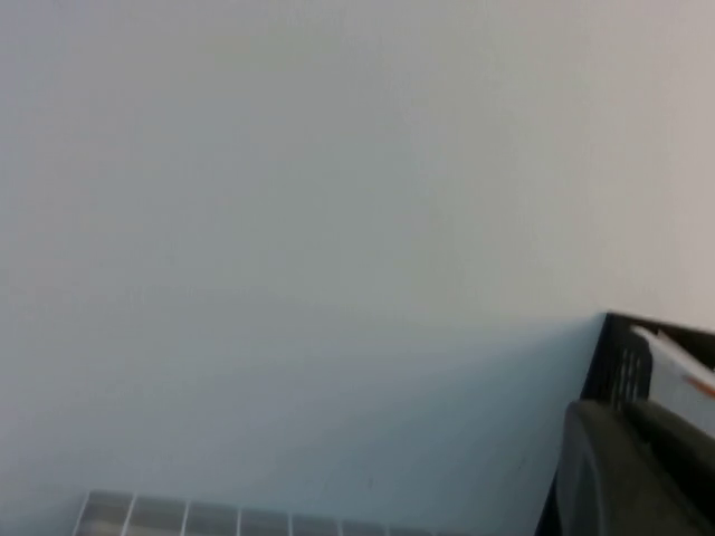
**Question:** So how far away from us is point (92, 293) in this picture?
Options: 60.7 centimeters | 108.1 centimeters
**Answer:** 60.7 centimeters

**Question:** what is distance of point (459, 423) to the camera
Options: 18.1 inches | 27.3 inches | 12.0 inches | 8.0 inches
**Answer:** 27.3 inches

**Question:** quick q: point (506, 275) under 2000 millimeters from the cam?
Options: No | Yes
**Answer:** Yes

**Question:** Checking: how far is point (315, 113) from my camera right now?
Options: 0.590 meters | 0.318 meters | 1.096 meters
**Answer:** 0.590 meters

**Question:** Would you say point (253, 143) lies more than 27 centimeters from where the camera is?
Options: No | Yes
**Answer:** Yes

